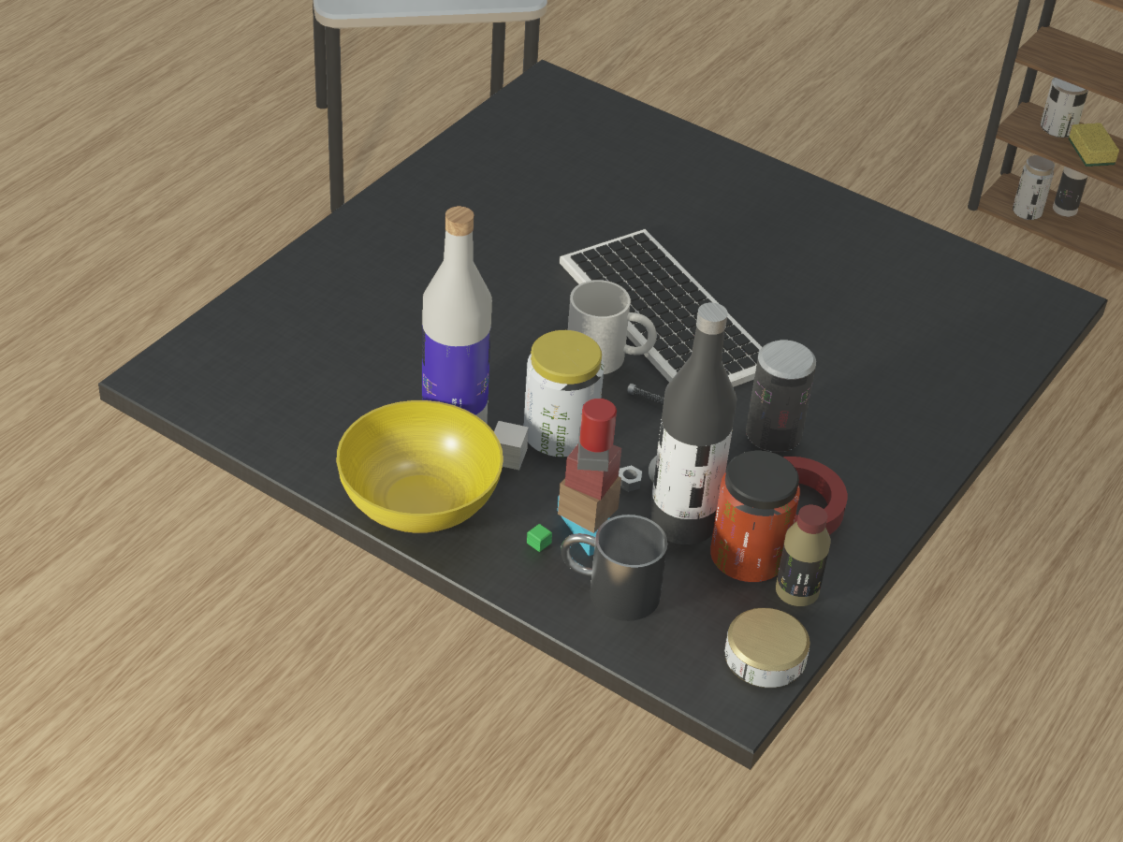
### The bottle at x=457, y=324 is less than 100 centimetres from camera, true?
(A) Yes
(B) No
B

### What's the depth to pixel x=863, y=593?
(A) 135 centimetres
(B) 207 centimetres
B

### Would you say the jar at x=561, y=389 sits under 100 centimetres away from the camera?
(A) Yes
(B) No
B

### I'd like the distance from the camera to the bolt at x=643, y=393.
(A) 227 centimetres
(B) 389 centimetres
A

### Verify: pixel x=154, y=793 has smaller depth from the camera than the cylinder at x=598, y=425.
(A) Yes
(B) No
B

### Is pixel x=253, y=696 or pixel x=648, y=369 the nearer one?
(A) pixel x=648, y=369
(B) pixel x=253, y=696
A

### Tell me how far into the scene pixel x=519, y=102 sits, measured from the camera.
(A) 477 centimetres
(B) 273 centimetres
B

